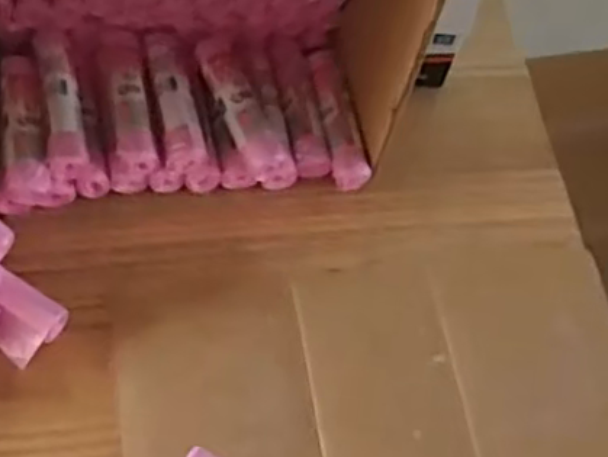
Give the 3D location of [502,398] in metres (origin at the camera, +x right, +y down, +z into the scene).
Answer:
(0.138, 0.119, 0.613)

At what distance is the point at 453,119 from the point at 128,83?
0.897ft

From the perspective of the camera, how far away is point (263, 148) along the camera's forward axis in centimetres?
64.8

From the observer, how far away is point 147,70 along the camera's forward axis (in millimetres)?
675

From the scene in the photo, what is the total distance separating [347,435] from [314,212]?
17.8 cm

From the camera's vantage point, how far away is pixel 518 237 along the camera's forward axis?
2.167 feet

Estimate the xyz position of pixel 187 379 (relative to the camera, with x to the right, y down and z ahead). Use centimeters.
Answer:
(-8.1, 10.5, 59.6)

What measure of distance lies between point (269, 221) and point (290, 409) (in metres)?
0.153

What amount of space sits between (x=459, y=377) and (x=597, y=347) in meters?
0.097

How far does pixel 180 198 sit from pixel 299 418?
0.653 feet

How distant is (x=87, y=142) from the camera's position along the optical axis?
0.641m

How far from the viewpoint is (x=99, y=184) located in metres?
0.641

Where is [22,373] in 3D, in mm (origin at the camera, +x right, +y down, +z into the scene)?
(-193, 99, 576)

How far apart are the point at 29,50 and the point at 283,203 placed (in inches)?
8.95

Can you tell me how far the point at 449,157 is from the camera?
71.7 cm

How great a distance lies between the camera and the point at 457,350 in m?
0.629

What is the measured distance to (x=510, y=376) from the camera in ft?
2.030

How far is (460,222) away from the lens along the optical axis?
0.667 metres
